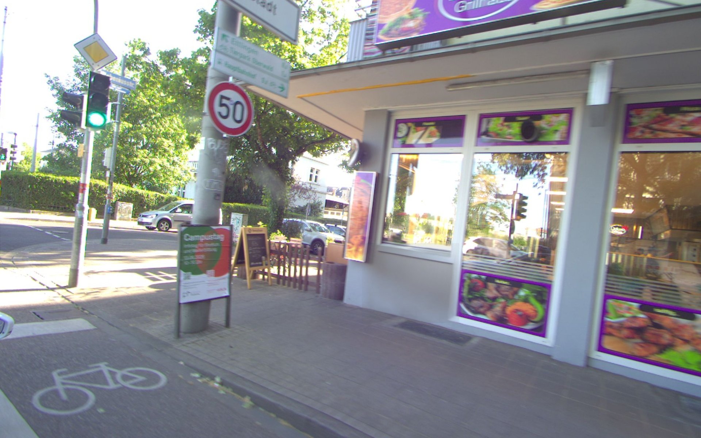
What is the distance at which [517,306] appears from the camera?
4761mm

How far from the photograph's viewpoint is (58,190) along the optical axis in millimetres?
18673

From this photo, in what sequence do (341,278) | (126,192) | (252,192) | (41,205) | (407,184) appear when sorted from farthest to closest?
1. (252,192)
2. (126,192)
3. (41,205)
4. (407,184)
5. (341,278)

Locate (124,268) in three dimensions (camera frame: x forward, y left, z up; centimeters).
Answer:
(762, 481, -81)

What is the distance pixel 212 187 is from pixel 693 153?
36.7 m

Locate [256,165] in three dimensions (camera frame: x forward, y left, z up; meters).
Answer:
(13.78, 3.67, 2.35)

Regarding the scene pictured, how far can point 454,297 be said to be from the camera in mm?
5214

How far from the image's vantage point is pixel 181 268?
8.28 m

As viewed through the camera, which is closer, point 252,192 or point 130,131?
point 130,131

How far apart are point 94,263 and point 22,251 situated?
202cm

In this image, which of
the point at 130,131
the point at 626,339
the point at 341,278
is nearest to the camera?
the point at 626,339

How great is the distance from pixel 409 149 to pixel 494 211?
369cm

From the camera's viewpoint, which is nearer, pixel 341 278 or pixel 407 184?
pixel 341 278

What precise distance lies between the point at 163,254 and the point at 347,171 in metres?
17.5

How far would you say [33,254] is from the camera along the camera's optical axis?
8.14 meters

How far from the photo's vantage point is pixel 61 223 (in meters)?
16.5

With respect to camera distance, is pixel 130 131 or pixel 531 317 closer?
pixel 531 317

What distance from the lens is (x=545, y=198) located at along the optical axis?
7.81m

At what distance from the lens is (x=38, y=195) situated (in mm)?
18084

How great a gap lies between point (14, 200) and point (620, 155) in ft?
79.8

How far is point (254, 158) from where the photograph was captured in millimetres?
13710

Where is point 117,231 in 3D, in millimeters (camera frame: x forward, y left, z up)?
(15814, 10314, -104)

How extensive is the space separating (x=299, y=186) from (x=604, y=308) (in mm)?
35203
